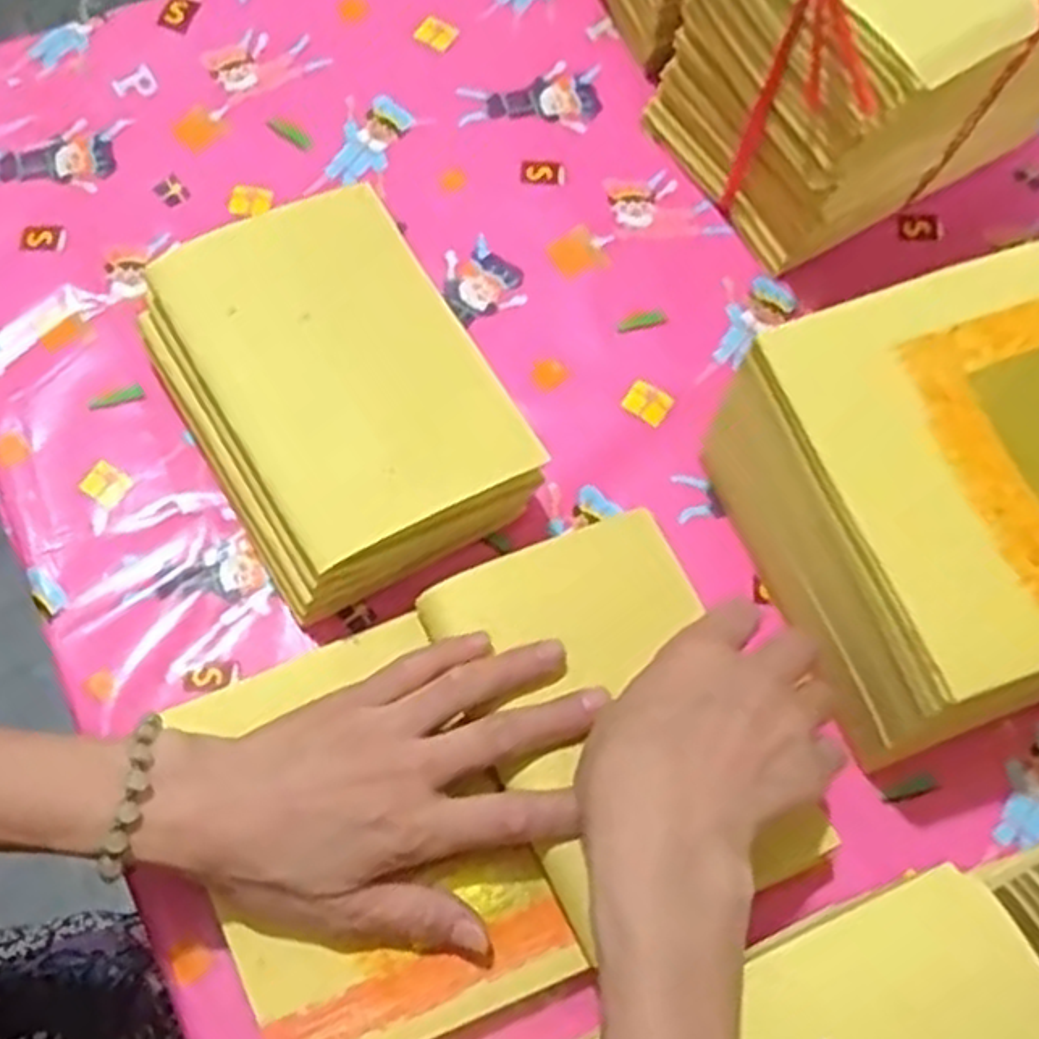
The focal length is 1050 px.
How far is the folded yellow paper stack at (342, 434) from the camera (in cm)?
47.3
